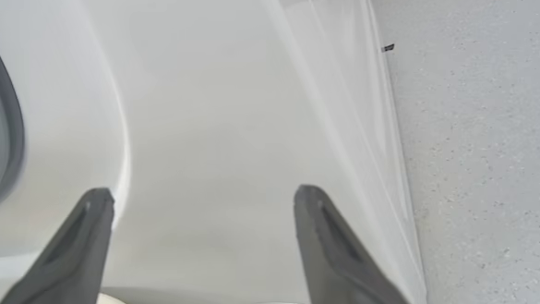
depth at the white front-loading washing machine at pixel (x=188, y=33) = 17.2 cm.
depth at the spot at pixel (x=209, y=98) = 20.0 cm.
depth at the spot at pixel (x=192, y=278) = 34.8 cm.
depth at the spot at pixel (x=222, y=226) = 28.5 cm.
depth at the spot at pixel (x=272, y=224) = 28.0 cm.
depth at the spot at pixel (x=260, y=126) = 21.2 cm.
